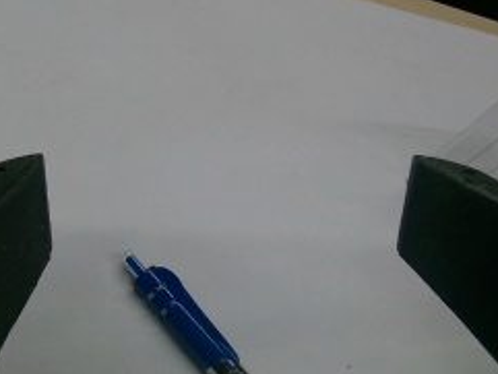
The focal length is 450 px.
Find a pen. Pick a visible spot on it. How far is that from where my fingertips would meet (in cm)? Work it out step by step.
Where the fingertips would meet: at (236, 183), depth ≈ 11.2 cm
Pen: at (197, 331), depth ≈ 17.4 cm
Forward = object depth - fingertip depth = 17.4 - 11.2 = 6.2 cm
Right of the fingertips ≈ -1.0 cm
Down from the fingertips ≈ 5.9 cm
Straight-line distance = sqrt(forward^2 + right^2 + down^2) = sqrt(6.2^2 + (-1.0)^2 + 5.9^2) = 8.6 cm
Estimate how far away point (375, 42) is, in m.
0.404
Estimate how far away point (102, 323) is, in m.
0.170
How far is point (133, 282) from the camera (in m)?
0.184
